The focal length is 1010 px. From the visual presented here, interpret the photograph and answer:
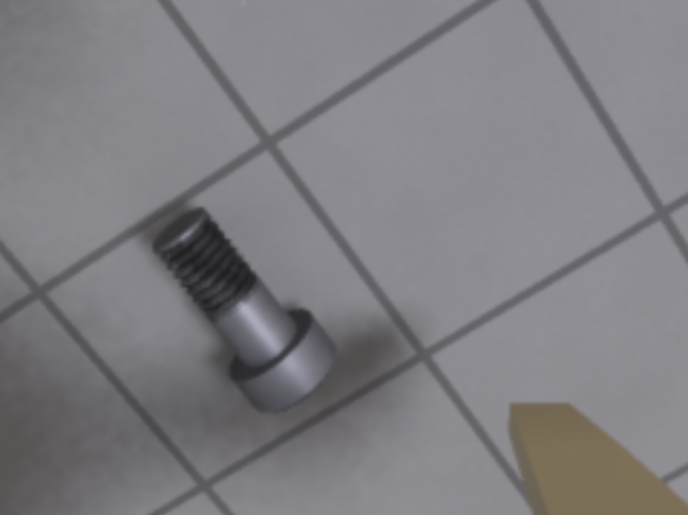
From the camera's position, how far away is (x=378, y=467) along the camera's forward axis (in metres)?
0.174

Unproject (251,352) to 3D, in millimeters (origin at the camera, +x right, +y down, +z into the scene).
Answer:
(-13, 14, 150)

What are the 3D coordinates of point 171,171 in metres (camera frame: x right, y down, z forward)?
(-0.026, -0.013, 0.151)

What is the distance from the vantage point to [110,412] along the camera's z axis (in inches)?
6.62

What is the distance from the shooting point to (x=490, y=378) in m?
0.168

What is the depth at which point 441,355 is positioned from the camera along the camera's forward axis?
16.6 cm

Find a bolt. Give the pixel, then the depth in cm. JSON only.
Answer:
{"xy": [249, 315], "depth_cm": 14.8}

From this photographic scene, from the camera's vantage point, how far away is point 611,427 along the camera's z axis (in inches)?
6.80

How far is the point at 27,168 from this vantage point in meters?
0.150

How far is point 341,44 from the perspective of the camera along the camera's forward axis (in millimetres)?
144

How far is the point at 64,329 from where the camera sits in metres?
0.161
